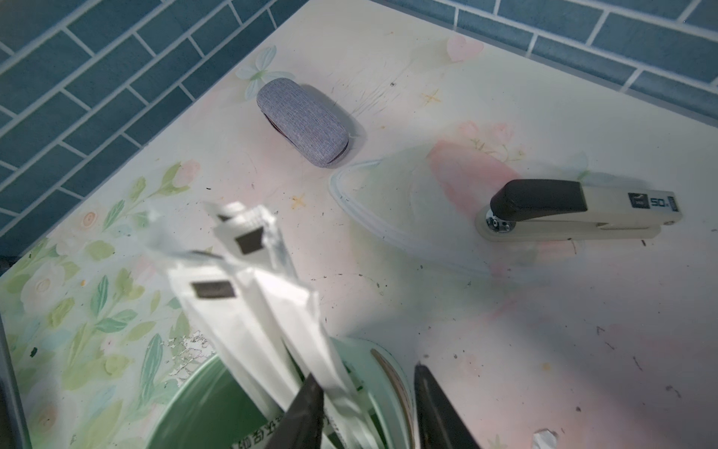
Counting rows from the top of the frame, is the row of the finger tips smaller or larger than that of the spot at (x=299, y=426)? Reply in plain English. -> The row number is smaller for the finger tips.
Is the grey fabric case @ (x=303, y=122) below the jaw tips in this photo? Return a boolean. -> False.
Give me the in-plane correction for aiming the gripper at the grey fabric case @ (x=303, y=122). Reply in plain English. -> Depth aside, aligning with the grey fabric case needs a move of 7.7 cm to the left and 6.2 cm up.
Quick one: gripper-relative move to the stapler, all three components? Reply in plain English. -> The hand-frame displacement from the fingertips to the stapler is 17.8 cm to the right, 1.2 cm up and 13.0 cm forward.
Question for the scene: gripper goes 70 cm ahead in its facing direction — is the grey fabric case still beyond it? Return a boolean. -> false
